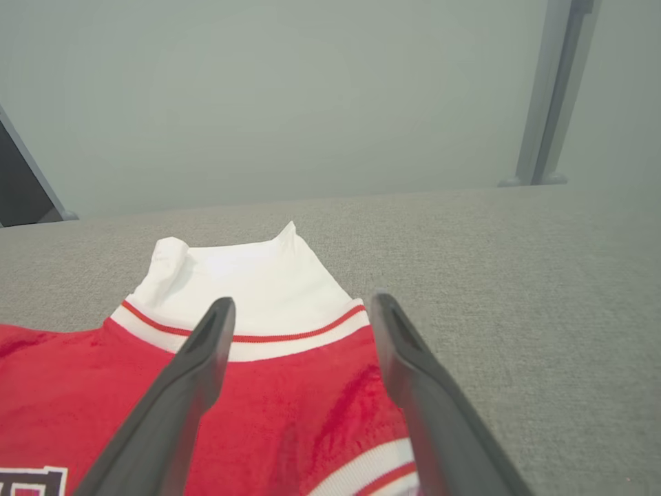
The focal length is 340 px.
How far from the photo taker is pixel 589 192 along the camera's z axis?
0.312 m

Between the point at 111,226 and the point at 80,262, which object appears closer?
the point at 80,262

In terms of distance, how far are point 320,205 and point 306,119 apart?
0.267m

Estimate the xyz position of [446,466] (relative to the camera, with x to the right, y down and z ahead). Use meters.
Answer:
(0.021, 0.040, 0.063)

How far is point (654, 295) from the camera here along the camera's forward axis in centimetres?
20.0

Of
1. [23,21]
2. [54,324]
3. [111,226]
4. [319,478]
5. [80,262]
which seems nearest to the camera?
[319,478]

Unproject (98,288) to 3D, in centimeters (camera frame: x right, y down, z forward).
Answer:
(-18.3, 3.2, 24.9)

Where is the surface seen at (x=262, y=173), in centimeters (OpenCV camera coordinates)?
(-12.4, -13.6, 60.7)

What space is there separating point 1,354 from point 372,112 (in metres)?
0.519

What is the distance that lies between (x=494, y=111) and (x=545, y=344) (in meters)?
0.448

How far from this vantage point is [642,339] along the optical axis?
176 millimetres

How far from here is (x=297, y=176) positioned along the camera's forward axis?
0.604 m

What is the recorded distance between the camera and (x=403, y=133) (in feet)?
1.799

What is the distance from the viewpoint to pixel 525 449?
139mm

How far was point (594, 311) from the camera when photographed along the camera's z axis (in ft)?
0.635

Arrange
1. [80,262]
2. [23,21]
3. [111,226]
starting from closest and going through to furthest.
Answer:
[80,262] → [111,226] → [23,21]

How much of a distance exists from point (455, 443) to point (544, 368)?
0.127m

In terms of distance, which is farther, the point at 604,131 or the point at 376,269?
the point at 604,131

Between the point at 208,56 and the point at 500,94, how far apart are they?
0.433m

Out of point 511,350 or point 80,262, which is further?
point 80,262

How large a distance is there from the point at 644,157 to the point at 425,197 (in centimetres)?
45.4

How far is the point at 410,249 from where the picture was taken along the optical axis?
25.5cm

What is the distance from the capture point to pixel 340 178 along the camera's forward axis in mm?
601
